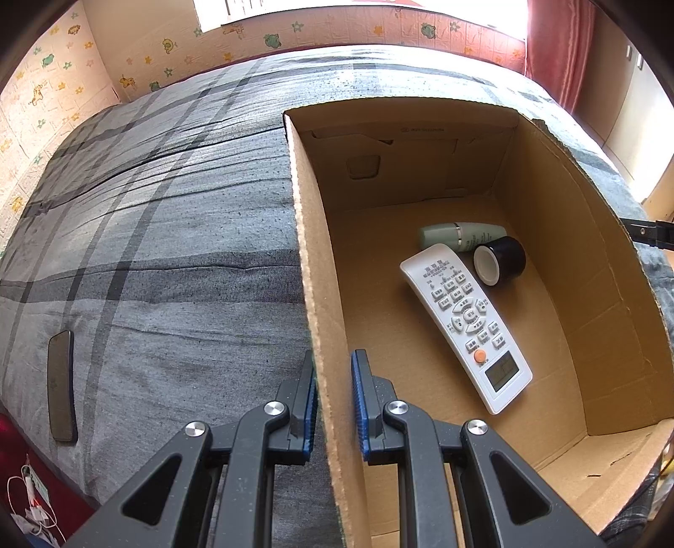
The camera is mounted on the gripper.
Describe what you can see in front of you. I can see my dark gripper at the edge of an open cardboard box holding a white remote, a green tube-like item and a black cylindrical object, all on a bed with a grey-blue checked cover where a dark phone-like object also lies.
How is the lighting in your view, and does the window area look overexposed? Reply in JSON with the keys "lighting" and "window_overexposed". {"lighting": "bright daylight", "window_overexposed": true}
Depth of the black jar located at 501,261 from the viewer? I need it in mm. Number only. 170
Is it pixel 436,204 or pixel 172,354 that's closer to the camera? pixel 172,354
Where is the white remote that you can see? The white remote is inside the open cardboard box, next to a small black cylindrical object.
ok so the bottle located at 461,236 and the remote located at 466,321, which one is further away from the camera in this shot bottle
